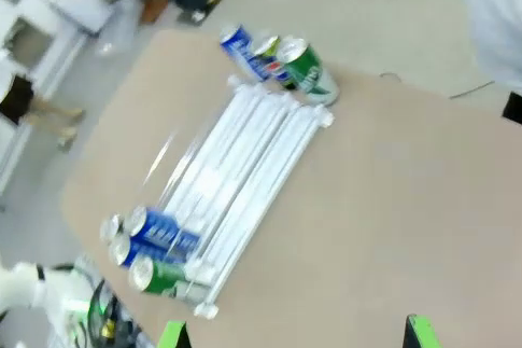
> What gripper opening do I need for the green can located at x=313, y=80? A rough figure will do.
2 inches
